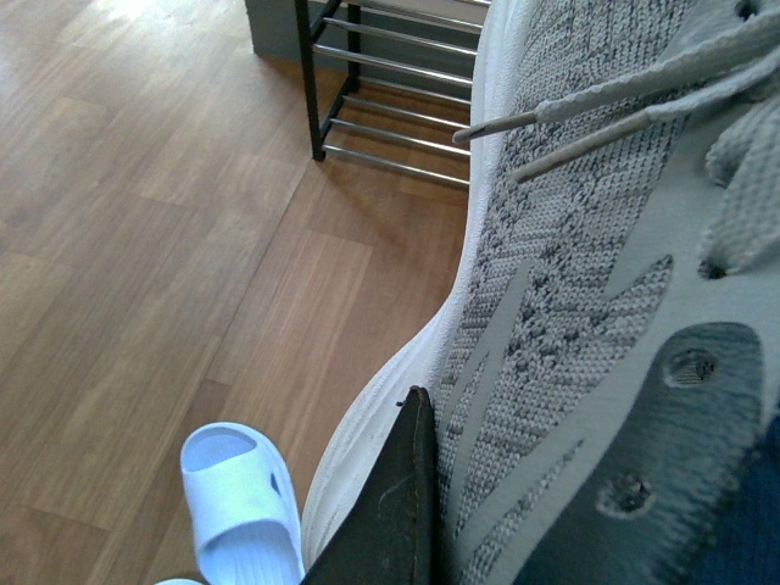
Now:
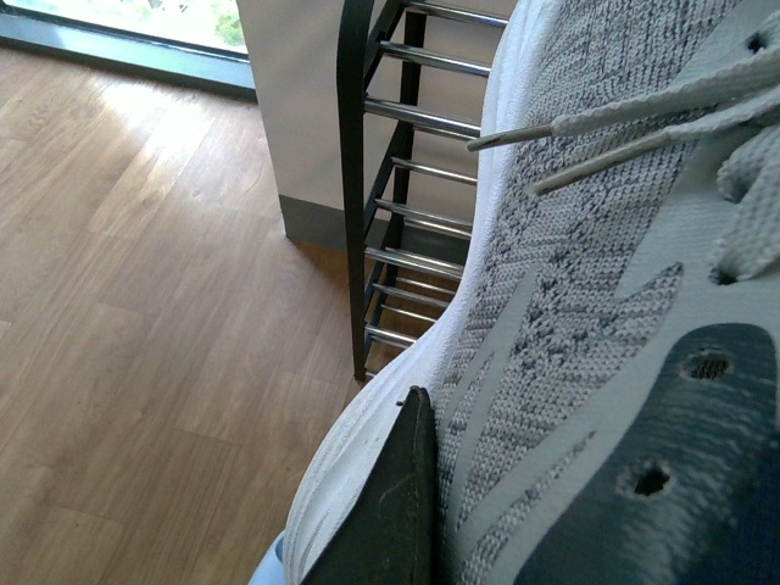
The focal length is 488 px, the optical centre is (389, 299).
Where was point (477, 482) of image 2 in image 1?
on the gripper
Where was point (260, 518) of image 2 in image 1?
hidden
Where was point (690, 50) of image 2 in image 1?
moved
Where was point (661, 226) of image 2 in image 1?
moved
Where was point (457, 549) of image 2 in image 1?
on the gripper
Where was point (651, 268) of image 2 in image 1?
moved
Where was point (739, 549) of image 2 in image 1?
on the gripper
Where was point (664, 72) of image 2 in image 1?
moved
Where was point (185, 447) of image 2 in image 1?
hidden
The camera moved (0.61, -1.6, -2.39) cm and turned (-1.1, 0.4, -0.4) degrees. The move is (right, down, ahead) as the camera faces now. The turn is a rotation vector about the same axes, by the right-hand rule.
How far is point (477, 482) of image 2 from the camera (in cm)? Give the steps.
Match in image 1: it moves with the camera, so can't triangulate
Depth by eye ≈ 7.1 cm
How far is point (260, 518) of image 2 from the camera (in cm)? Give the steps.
Match in image 1: hidden, so can't triangulate
Depth by eye ≈ 61.2 cm
